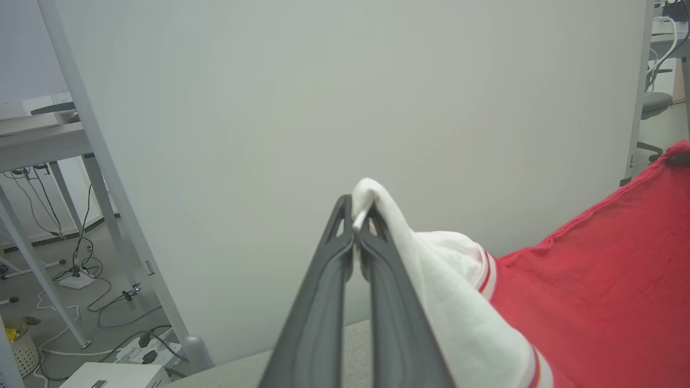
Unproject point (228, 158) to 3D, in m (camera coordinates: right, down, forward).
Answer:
(-0.224, -0.051, 0.501)

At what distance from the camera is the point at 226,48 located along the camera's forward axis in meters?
0.44

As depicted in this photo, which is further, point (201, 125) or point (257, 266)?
point (257, 266)

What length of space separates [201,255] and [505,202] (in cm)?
70.2

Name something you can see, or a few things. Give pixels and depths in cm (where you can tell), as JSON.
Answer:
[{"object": "garment", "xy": [592, 290]}, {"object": "pale wall panel", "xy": [350, 108], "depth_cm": 50.7}]

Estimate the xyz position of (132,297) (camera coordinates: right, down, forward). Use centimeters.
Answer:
(-104.2, 55.2, 124.2)

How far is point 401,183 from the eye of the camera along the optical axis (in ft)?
1.86

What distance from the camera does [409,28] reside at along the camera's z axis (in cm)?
48.0

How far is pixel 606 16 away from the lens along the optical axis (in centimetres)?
54.2

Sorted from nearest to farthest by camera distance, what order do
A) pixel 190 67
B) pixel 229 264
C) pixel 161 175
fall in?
pixel 190 67
pixel 161 175
pixel 229 264

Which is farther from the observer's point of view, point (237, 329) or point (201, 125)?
point (237, 329)

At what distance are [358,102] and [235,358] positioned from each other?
2.202 feet

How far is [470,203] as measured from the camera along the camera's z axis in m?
0.61

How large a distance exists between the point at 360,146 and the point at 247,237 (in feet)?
1.00

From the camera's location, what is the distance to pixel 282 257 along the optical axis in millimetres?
575

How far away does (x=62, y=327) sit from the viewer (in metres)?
1.09

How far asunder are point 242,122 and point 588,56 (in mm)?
758

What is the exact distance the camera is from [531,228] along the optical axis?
2.165ft
